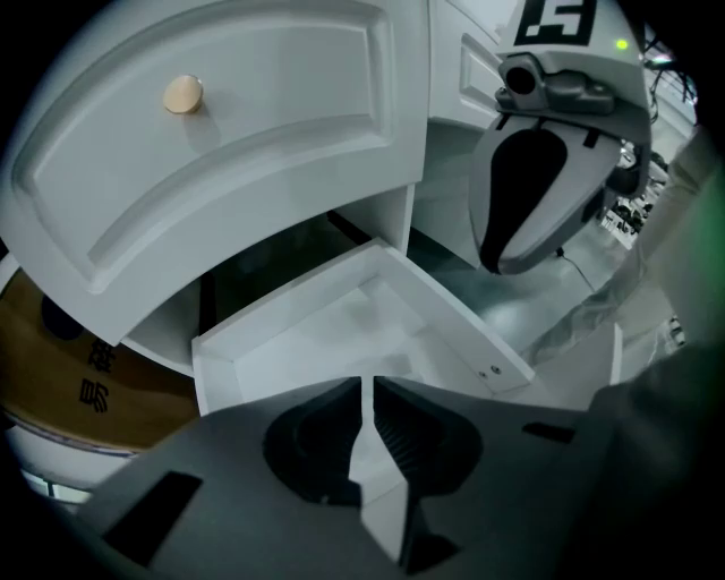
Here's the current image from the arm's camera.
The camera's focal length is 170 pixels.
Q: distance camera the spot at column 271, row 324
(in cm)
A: 26.1 centimeters
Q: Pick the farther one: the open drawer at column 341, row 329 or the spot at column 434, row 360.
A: The open drawer at column 341, row 329
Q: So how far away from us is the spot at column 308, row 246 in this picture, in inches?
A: 16.6 inches
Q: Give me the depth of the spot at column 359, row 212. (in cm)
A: 32.2 centimeters
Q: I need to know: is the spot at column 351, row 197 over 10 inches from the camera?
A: No
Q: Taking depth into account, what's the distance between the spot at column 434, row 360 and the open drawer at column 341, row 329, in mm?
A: 161 millimeters
